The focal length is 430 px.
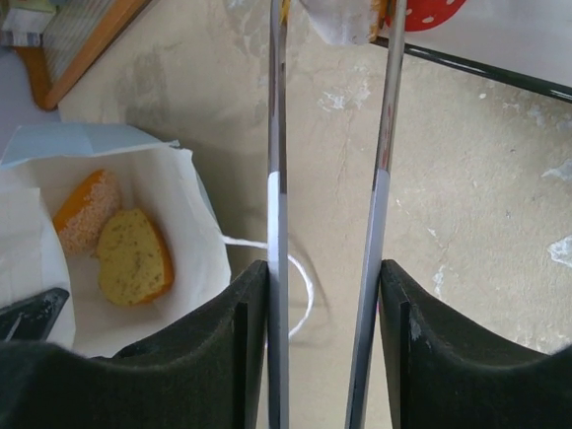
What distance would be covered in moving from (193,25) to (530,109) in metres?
0.306

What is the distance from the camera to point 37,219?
0.339 meters

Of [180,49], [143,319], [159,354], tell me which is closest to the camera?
[159,354]

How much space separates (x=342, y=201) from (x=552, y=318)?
5.65 inches

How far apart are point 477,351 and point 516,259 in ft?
0.514

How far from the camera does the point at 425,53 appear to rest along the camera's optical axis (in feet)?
0.662

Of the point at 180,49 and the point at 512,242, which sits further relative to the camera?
the point at 180,49

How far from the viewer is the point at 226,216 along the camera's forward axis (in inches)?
15.83

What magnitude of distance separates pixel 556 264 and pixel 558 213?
2.5cm

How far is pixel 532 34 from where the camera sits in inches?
6.94

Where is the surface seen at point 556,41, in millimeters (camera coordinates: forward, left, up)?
(169, -114, 73)

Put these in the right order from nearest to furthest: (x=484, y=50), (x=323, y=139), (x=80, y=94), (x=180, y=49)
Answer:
(x=484, y=50), (x=323, y=139), (x=180, y=49), (x=80, y=94)

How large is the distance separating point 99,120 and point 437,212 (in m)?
0.524

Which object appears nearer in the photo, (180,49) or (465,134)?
(465,134)

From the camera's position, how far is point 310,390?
35.1cm

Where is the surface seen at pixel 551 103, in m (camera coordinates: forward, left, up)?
(0.178, -0.118, 0.050)

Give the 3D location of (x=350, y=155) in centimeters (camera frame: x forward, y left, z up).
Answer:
(27.5, -4.2, 3.8)

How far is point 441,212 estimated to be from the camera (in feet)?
0.755

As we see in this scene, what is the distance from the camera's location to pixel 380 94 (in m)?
0.249

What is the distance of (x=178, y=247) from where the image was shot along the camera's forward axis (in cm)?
45.8

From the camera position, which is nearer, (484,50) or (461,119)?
(484,50)

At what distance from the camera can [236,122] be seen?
1.202 ft

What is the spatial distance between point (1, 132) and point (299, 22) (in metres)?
0.660
